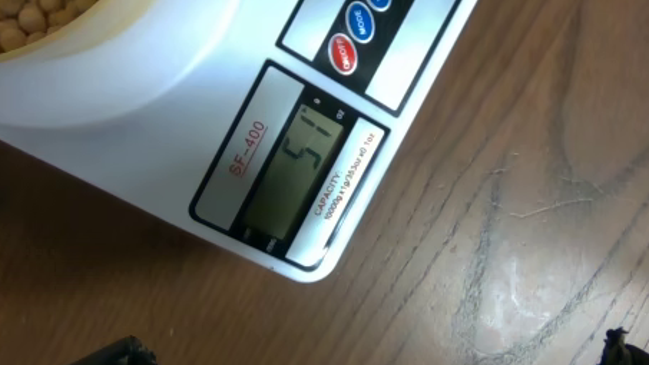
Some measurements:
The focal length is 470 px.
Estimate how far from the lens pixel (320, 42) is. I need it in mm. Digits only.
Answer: 185
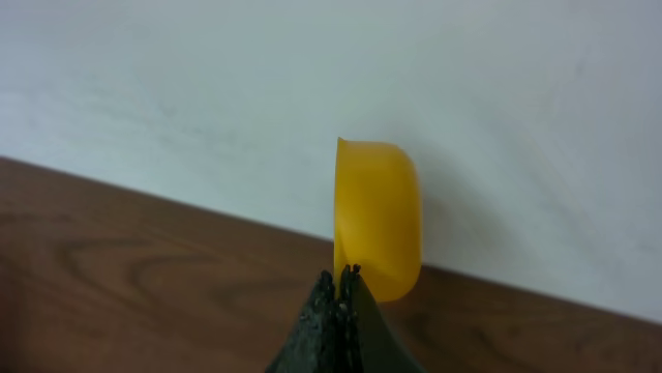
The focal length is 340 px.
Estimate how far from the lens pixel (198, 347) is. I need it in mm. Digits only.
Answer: 348
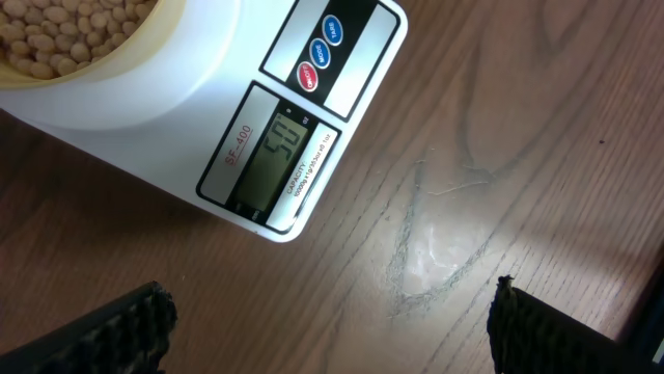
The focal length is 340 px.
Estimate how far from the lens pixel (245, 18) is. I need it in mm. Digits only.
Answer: 172
